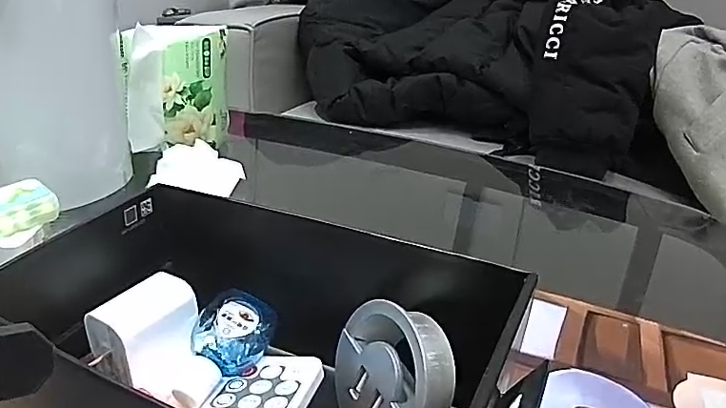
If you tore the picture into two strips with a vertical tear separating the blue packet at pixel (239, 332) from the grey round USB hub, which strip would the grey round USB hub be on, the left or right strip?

right

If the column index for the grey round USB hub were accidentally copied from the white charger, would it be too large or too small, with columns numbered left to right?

too small

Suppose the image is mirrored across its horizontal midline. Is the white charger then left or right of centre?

left

